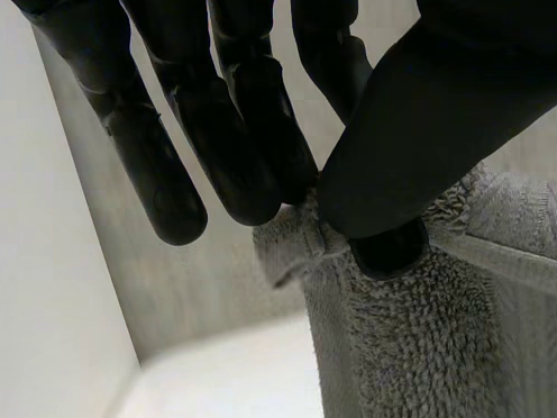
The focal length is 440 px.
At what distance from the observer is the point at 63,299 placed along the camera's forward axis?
53.4 cm

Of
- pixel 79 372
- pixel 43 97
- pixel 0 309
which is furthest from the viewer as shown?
pixel 43 97

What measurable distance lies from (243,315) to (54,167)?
0.35 metres

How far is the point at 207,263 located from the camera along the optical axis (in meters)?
0.71

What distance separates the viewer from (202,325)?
714 mm

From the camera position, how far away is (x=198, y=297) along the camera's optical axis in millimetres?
711

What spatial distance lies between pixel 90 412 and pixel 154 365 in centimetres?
17.3

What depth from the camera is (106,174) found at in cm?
68.8

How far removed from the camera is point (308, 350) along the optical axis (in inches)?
22.78

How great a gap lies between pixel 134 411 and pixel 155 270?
222 mm

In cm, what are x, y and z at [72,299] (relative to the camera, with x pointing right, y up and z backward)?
(-25.4, -11.2, -55.4)

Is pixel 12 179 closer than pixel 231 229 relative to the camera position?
Yes

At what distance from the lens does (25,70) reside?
1.977 ft

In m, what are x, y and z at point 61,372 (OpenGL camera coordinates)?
(-0.236, -0.178, -0.483)

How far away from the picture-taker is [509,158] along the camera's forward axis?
721 millimetres

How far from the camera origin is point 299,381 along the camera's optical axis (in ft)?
1.62

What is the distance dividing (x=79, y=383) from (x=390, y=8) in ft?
2.23

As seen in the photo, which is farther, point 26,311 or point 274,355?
point 274,355

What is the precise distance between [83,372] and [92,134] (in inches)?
13.63

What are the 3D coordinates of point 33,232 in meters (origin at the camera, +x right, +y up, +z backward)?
(-0.278, -0.027, -0.514)

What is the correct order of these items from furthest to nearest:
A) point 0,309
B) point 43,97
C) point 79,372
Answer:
point 43,97 → point 79,372 → point 0,309

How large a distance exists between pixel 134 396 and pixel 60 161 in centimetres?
33.7
